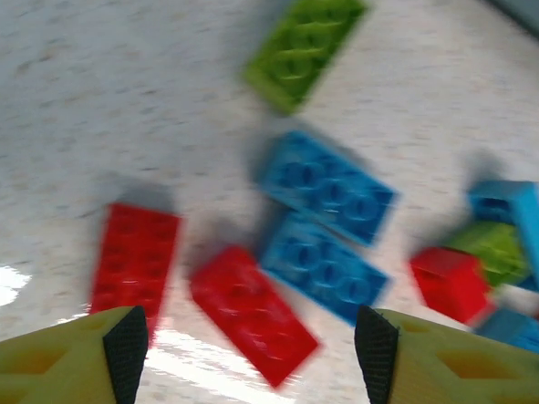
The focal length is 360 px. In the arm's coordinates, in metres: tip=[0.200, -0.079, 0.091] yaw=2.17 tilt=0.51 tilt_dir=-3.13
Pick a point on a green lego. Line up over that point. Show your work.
Green lego: pixel (288, 64)
Where the gripper would land: (203, 259)
Offset right in the image ≈ 0.036 m
Offset up in the image ≈ 0.090 m
Image right, in the arm's axes = (cos(yaw), sin(yaw)) = (cos(2.17), sin(2.17)) = (-0.564, 0.826)
Image up, in the arm's axes = (-sin(yaw), cos(yaw)) = (-0.826, -0.564)
Move = offset right × image right + offset up × image up = 0.036 × (-0.564, 0.826) + 0.090 × (-0.826, -0.564) = (-0.095, -0.021) m
Target = tip + move = (0.200, -0.079) + (-0.095, -0.021) = (0.105, -0.100) m
Length of the move = √((-0.095)² + (-0.021)²) = 0.097 m
Lined up before the move (within 0.02 m)? 0.097 ≥ 0.02, so no
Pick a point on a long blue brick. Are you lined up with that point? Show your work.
Long blue brick: pixel (303, 255)
Where the gripper would land: (203, 259)
Offset right in the image ≈ 0.044 m
Offset up in the image ≈ 0.003 m
Image right, in the arm's axes = (cos(yaw), sin(yaw)) = (cos(2.17), sin(2.17)) = (-0.564, 0.826)
Image up, in the arm's axes = (-sin(yaw), cos(yaw)) = (-0.826, -0.564)
Move = offset right × image right + offset up × image up = 0.044 × (-0.564, 0.826) + 0.003 × (-0.826, -0.564) = (-0.027, 0.035) m
Target = tip + move = (0.200, -0.079) + (-0.027, 0.035) = (0.173, -0.044) m
Length of the move = √((-0.027)² + 0.035²) = 0.044 m
Lined up (within 0.02 m)? 0.044 ≥ 0.02, so no
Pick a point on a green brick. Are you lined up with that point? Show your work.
Green brick: pixel (491, 241)
Where the gripper would land: (203, 259)
Offset right in the image ≈ 0.157 m
Offset up in the image ≈ 0.005 m
Image right, in the arm's axes = (cos(yaw), sin(yaw)) = (cos(2.17), sin(2.17)) = (-0.564, 0.826)
Image up, in the arm's axes = (-sin(yaw), cos(yaw)) = (-0.826, -0.564)
Move = offset right × image right + offset up × image up = 0.157 × (-0.564, 0.826) + 0.005 × (-0.826, -0.564) = (-0.093, 0.127) m
Target = tip + move = (0.200, -0.079) + (-0.093, 0.127) = (0.107, 0.048) m
Length of the move = √((-0.093)² + 0.127²) = 0.157 m
Lined up (within 0.02 m)? 0.157 ≥ 0.02, so no
